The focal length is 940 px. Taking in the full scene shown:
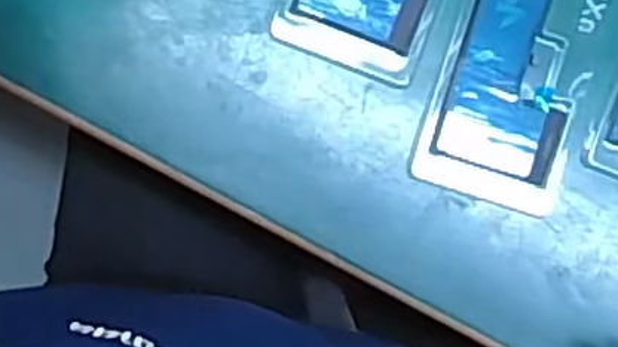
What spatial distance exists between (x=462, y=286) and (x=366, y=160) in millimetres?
81

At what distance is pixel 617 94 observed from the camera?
461mm

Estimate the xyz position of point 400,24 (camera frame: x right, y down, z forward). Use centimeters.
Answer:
(4.5, -7.3, 46.2)

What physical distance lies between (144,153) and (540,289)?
20.9cm

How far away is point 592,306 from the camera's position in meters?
0.465

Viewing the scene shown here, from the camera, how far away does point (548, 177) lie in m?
0.458

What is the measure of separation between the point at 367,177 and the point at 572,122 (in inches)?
4.13

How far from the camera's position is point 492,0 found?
0.462 meters

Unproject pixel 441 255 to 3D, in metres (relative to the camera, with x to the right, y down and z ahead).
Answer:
(0.067, 0.042, 0.470)

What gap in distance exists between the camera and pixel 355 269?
47.0cm

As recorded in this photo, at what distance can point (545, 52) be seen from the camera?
1.513ft

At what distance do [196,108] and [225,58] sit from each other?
0.028 metres

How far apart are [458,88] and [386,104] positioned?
0.036 metres

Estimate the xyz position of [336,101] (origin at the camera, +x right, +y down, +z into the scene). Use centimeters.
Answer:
(1.4, -3.5, 46.9)

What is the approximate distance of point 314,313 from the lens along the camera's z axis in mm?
572

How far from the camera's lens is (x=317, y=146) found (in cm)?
47.1

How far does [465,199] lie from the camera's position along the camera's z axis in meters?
0.467

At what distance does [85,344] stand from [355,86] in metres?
0.235
